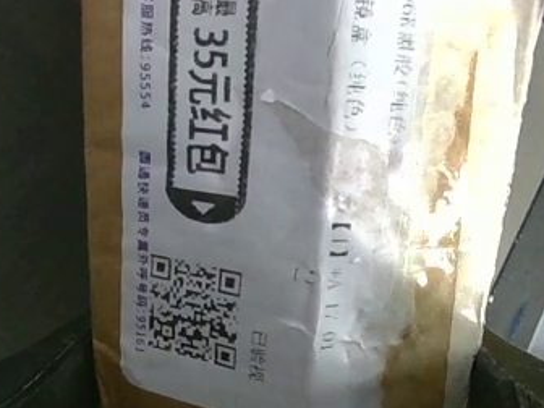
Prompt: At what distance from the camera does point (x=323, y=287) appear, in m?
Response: I'd estimate 0.090 m.

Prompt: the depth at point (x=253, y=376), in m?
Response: I'd say 0.095 m.

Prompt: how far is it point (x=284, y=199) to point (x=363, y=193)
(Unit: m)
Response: About 0.011 m apart.

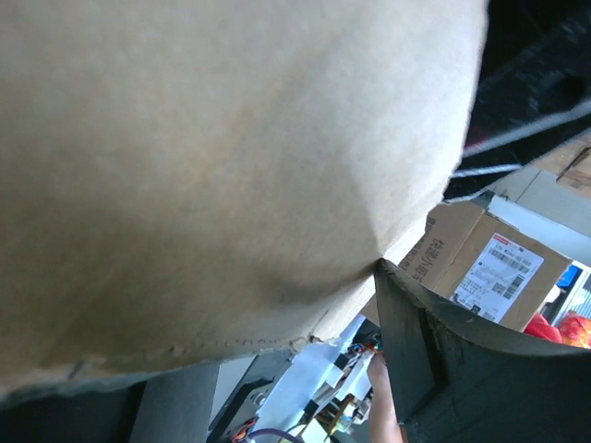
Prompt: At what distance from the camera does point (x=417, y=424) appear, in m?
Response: I'd estimate 0.090 m.

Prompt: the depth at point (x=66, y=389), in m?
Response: I'd say 0.051 m.

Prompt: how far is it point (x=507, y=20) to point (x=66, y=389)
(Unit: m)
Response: About 0.107 m apart.

